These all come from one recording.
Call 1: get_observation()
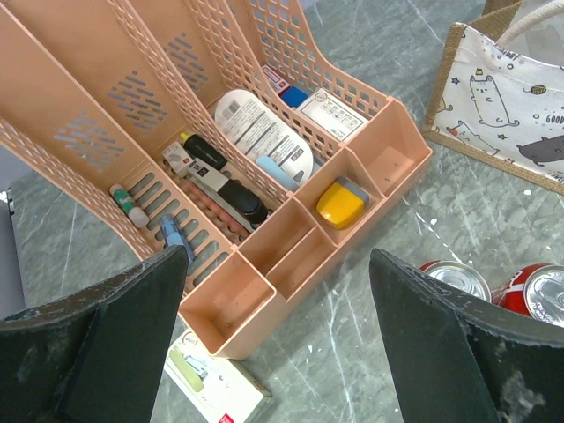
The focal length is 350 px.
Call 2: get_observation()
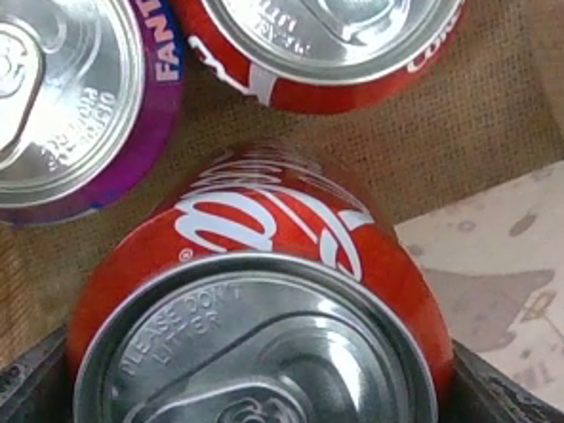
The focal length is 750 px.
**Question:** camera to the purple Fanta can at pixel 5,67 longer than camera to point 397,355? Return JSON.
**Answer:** {"answer": true}

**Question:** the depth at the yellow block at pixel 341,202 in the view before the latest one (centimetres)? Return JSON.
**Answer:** {"answer_cm": 39.1}

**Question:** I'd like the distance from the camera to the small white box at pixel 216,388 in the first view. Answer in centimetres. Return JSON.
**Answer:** {"answer_cm": 34.6}

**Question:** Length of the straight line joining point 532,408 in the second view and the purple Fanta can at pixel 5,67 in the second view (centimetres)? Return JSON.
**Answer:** {"answer_cm": 10.8}

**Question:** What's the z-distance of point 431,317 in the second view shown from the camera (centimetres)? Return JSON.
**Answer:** {"answer_cm": 11.8}

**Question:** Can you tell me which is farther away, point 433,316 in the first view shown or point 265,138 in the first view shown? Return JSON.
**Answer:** {"answer": "point 265,138 in the first view shown"}

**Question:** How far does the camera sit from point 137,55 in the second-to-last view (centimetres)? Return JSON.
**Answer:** {"answer_cm": 41.2}

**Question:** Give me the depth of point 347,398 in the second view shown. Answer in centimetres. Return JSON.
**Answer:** {"answer_cm": 10.9}

